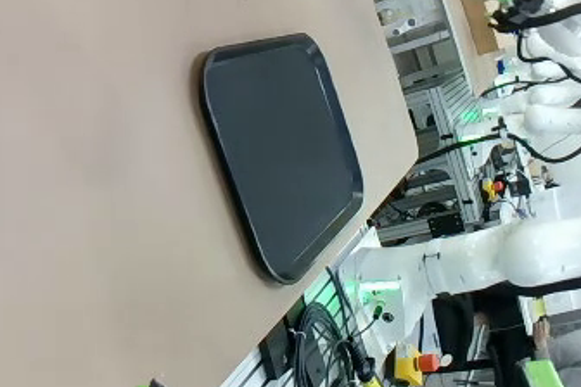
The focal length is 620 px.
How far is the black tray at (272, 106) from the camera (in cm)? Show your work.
Actual span ~ 26.3 cm
Opposite edges: (250, 43), (319, 251)
Span in the image = sqrt((319 - 250)**2 + (251 - 43)**2) = 219 px
Depth = focal length * actual span / span in the image = 620 * 26.3 / 219 = 74.5 cm
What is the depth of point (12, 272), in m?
0.369
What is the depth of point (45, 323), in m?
0.384
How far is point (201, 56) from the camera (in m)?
0.626
